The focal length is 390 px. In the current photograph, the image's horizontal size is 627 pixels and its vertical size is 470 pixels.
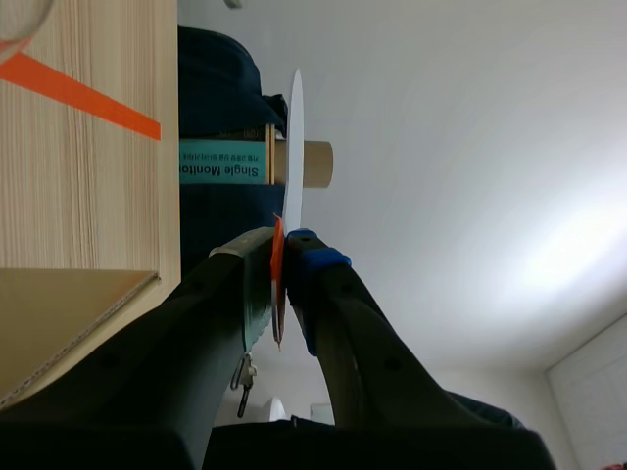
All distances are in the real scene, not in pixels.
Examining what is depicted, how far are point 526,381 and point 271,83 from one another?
7.282 ft

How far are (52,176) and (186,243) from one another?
1.037ft

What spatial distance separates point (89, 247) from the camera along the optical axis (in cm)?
29.0

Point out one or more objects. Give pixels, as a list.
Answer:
- paddle (292, 158)

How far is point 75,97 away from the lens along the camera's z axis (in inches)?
10.64

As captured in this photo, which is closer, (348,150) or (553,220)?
(348,150)

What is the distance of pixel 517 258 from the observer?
1.419 m

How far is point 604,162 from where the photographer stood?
1.068 m

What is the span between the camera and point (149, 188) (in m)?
0.397

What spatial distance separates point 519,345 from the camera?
1.957 m

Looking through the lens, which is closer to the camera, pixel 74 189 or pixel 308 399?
pixel 74 189

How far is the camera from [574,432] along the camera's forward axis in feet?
6.569

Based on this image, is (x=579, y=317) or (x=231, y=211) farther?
(x=579, y=317)

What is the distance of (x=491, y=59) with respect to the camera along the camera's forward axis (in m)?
0.873

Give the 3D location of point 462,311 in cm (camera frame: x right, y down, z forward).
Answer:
(64.8, 35.9, 172.8)

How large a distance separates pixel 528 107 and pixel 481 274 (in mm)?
741

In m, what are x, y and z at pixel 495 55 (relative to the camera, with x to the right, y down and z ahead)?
(0.401, -0.406, 0.865)

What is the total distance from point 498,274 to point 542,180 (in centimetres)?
49.1
